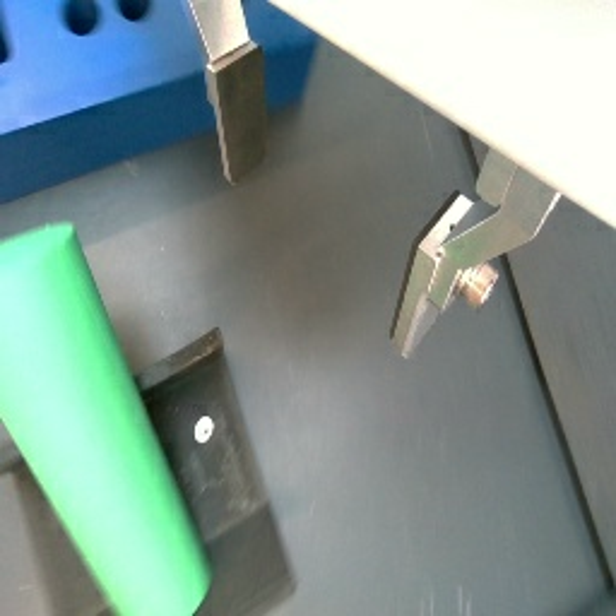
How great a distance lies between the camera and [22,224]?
21.8 centimetres

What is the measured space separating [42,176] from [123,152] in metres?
0.045

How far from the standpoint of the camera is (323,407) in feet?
0.795

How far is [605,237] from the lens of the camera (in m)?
0.241

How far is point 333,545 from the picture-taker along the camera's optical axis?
23.4 cm

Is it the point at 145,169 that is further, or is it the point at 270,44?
the point at 145,169

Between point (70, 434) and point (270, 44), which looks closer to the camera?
point (70, 434)

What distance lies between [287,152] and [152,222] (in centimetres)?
9.5

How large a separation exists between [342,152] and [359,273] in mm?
66

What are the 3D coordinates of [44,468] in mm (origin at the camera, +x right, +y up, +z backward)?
(-93, -44, -135)

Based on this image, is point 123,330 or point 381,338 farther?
point 381,338

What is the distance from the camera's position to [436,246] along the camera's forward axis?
0.105 metres

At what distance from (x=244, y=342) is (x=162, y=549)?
9.9 cm

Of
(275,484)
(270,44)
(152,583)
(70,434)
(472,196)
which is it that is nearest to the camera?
(70,434)

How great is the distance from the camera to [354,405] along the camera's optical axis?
0.247 meters

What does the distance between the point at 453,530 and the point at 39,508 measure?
25.0cm

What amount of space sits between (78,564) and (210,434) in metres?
0.084

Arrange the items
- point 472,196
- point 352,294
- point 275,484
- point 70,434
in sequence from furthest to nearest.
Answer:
point 472,196 > point 352,294 > point 275,484 > point 70,434

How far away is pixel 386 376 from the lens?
0.253m

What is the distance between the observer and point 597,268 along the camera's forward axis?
245 millimetres

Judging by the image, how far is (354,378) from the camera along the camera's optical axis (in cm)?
24.9

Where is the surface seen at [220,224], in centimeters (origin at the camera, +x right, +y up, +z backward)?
(-5.2, 4.0, -24.2)

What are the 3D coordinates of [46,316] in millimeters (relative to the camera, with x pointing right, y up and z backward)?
(-80, -2, -117)
